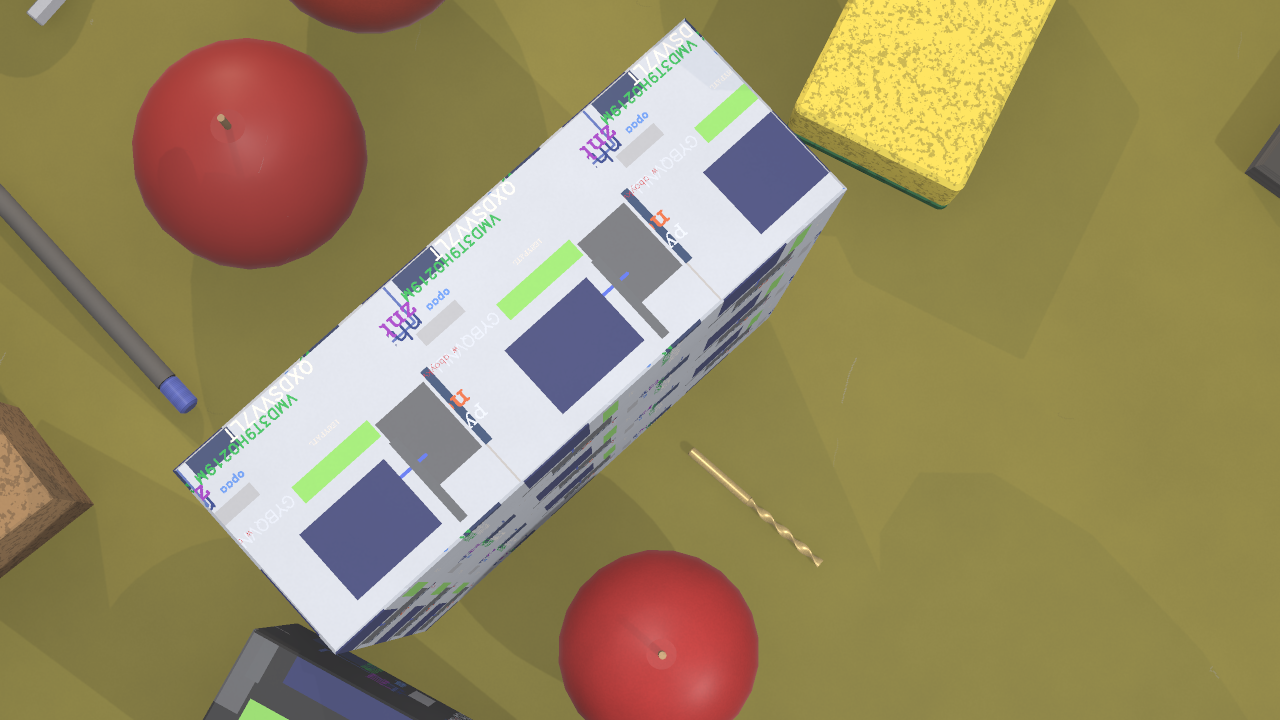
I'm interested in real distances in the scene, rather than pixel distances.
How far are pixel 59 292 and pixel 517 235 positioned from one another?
0.914 feet

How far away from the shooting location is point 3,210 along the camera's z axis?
24.62 inches

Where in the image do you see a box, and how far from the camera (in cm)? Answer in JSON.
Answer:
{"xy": [519, 349], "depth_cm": 41.9}

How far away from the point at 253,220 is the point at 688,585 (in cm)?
19.2

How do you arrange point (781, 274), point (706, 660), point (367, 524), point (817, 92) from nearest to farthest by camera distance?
point (367, 524) → point (781, 274) → point (706, 660) → point (817, 92)

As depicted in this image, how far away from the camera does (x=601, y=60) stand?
2.118 ft

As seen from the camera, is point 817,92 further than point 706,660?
Yes

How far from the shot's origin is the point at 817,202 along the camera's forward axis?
0.426 metres

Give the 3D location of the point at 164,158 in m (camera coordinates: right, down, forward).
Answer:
(-0.161, -0.068, 0.567)

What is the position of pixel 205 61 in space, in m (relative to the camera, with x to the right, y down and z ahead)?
(-0.148, -0.102, 0.573)

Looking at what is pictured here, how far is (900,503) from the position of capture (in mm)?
625

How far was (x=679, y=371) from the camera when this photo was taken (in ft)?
1.665

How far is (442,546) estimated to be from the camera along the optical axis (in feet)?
1.353

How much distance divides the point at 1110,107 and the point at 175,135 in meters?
0.348

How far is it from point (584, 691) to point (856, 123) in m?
0.225

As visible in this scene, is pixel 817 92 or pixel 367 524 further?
pixel 817 92

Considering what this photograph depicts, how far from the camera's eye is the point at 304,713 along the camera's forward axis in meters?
0.534

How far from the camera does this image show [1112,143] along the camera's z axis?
2.117 ft
